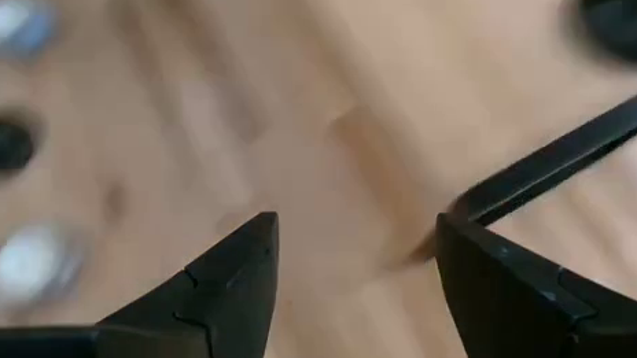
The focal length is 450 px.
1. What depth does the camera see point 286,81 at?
42.4 cm
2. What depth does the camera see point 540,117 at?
24.6 cm
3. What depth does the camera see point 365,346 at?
35.3 cm
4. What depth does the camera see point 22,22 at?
42.0 cm
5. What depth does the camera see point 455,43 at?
33.6 cm
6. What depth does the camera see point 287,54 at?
43.3 cm
